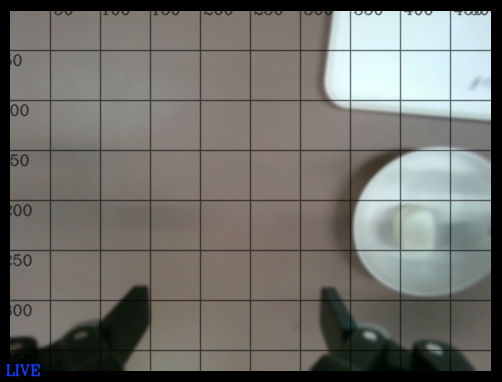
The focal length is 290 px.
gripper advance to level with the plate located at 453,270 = 24.3 cm
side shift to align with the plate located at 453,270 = 29.6 cm right
